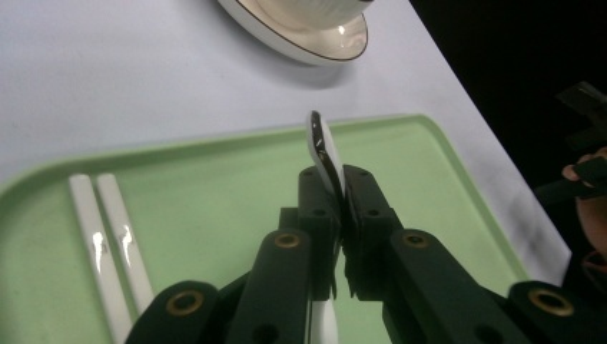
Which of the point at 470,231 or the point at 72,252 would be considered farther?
the point at 470,231

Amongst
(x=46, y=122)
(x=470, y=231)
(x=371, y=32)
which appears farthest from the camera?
(x=371, y=32)

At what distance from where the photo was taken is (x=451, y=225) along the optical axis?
30.2cm

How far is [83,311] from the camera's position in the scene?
0.115 m

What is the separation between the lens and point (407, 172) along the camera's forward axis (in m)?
0.293

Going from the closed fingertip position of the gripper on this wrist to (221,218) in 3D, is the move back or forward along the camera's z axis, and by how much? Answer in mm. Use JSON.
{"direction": "forward", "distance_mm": 50}

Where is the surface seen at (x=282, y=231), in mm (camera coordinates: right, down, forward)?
(-5, 14, 76)

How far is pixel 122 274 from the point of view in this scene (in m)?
0.128

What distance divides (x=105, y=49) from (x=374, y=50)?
11.57 inches

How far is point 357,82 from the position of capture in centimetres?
31.9

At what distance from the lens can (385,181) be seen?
0.267m

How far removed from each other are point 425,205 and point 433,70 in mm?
273

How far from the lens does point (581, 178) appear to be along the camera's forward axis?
273mm

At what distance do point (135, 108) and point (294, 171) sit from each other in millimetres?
100

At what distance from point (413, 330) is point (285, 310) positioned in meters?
0.029

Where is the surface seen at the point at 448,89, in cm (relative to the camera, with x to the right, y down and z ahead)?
(22.3, -12.7, 47.6)

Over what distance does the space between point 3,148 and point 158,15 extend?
0.125m

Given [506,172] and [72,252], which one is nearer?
[72,252]

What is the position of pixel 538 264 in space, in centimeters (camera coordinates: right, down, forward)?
(29.6, 11.6, 38.8)

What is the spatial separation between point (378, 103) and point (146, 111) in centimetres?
23.0

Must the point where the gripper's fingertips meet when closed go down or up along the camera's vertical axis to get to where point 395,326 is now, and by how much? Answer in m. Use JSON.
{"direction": "down", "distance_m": 0.028}

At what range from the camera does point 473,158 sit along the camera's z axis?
412 mm

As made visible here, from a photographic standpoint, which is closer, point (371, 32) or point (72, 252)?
point (72, 252)

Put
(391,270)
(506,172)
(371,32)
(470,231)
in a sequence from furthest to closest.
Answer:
(506,172) → (371,32) → (470,231) → (391,270)

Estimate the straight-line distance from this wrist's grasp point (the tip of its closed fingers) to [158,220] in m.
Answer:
0.085

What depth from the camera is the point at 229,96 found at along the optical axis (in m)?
0.210

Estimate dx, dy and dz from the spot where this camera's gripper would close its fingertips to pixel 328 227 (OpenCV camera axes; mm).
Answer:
(-3, 6, -35)
